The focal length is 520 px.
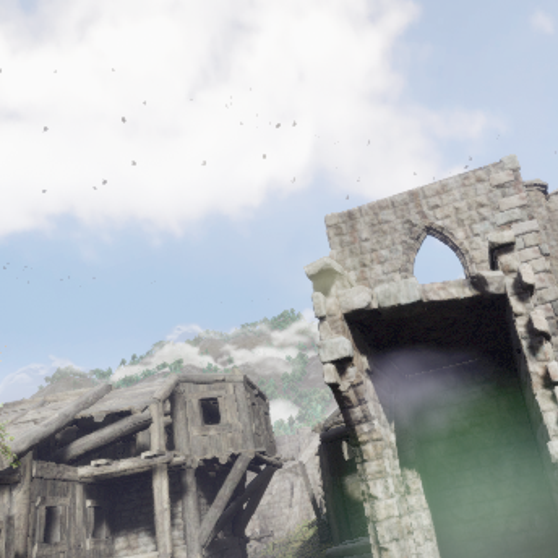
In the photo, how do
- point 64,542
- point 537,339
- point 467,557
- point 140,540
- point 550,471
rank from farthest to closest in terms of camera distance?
point 140,540, point 64,542, point 467,557, point 550,471, point 537,339

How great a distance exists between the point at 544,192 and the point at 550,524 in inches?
361

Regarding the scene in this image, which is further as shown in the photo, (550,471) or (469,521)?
(469,521)

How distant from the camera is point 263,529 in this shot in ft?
126

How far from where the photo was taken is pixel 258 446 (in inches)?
741

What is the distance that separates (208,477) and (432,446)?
9.73m

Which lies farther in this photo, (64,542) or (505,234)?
(64,542)

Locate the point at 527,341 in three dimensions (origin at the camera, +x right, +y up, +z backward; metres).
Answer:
(4.28, -1.07, -8.26)

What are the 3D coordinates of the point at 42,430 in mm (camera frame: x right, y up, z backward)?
(-6145, -4142, -14764)

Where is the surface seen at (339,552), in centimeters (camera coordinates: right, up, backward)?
(185, -821, -1473)

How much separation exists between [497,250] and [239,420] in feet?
38.9

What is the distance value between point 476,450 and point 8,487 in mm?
11721

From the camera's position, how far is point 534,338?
822cm

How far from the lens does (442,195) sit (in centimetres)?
1521

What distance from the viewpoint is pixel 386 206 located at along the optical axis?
15.9 meters

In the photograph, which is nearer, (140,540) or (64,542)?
(64,542)

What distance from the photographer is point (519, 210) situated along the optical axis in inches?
551

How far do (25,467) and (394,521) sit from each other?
10.0 meters

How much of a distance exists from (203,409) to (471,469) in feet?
38.5

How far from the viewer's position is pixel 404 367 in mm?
12815

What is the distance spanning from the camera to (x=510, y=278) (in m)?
8.80

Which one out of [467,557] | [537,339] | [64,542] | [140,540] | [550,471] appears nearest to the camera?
[537,339]

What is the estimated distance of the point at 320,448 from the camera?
74.7 ft
